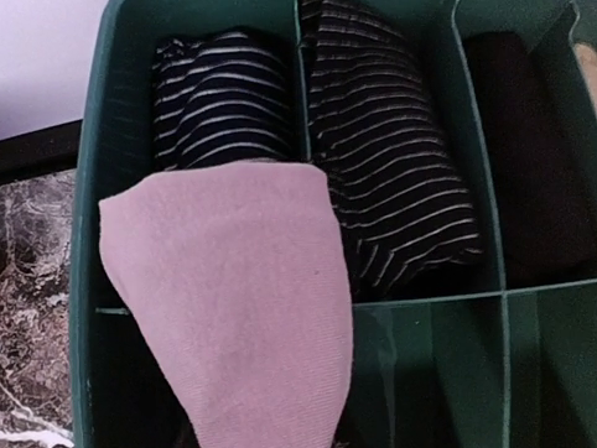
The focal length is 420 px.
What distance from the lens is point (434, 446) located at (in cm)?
17.0

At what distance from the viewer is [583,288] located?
152 millimetres

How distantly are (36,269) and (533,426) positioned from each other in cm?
25.7

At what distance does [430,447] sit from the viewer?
170 mm

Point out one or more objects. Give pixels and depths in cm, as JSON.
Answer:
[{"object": "underwear", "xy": [239, 305], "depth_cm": 7.3}]

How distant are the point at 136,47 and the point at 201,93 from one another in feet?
0.09

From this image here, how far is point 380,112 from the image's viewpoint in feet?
0.43

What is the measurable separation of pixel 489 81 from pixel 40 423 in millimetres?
252

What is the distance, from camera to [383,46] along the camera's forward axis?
0.469 feet

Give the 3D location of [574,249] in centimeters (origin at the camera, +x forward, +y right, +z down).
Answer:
(13.0, 9.8, 0.9)

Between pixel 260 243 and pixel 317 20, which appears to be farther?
pixel 317 20

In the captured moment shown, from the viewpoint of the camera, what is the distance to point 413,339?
0.589 feet

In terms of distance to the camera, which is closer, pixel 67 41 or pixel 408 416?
pixel 67 41

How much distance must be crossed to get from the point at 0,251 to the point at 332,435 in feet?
0.63

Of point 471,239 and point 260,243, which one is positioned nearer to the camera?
point 260,243

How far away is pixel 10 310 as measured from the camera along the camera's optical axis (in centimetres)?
17.2

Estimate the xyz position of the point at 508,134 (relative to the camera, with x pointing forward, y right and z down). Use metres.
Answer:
(0.144, 0.079, -0.033)

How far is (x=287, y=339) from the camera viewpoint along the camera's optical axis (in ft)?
0.24
